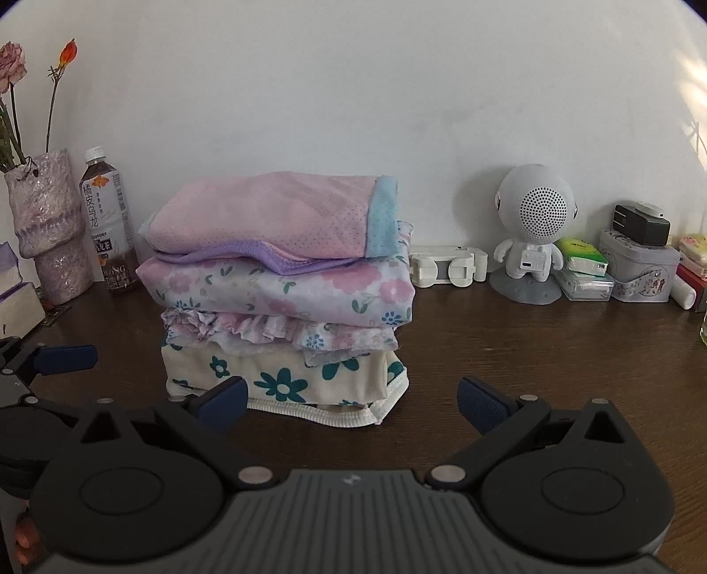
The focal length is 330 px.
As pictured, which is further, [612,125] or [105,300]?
[105,300]

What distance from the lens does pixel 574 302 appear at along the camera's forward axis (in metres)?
0.292

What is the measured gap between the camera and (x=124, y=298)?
0.378m

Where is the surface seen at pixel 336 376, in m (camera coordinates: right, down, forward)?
(-0.010, 0.044, 0.182)

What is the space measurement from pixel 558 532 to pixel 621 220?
407 millimetres

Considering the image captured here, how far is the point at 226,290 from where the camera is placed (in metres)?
0.174

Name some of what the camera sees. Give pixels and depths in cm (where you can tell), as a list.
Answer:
- dark wooden table (530, 345): 24.4 cm
- tea bottle (108, 221): 34.7 cm
- glittery vase (49, 230)
- white clip holder (449, 266): 33.3 cm
- white robot-shaped speaker (533, 230): 27.8 cm

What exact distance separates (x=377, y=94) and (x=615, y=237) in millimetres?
309

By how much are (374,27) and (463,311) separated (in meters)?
0.310

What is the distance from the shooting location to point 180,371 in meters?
0.203

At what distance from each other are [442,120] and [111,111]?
0.452 m

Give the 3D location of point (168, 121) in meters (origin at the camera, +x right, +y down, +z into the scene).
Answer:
(-0.237, -0.227, 0.330)

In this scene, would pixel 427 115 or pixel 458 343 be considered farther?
pixel 427 115

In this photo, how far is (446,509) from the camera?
0.045 m

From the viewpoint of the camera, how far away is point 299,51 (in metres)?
0.282

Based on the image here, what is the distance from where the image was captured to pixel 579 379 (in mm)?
201

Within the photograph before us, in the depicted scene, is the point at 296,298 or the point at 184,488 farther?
the point at 296,298

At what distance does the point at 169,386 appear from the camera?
215mm
